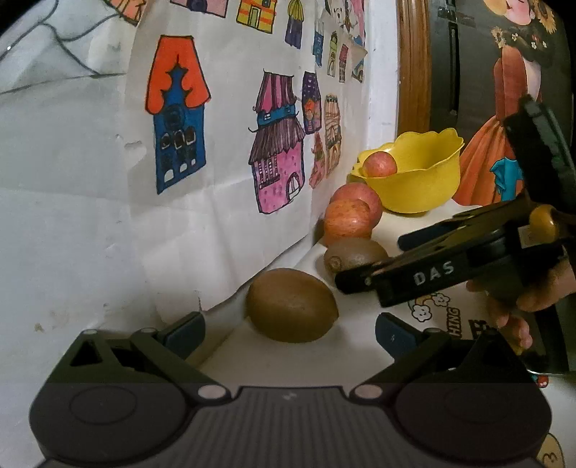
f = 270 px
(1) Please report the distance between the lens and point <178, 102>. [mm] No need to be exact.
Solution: Approx. 108 millimeters.
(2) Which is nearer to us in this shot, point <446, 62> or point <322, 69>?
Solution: Point <322, 69>.
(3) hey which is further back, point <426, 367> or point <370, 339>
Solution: Point <370, 339>.
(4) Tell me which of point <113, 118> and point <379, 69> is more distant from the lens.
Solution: Point <379, 69>.
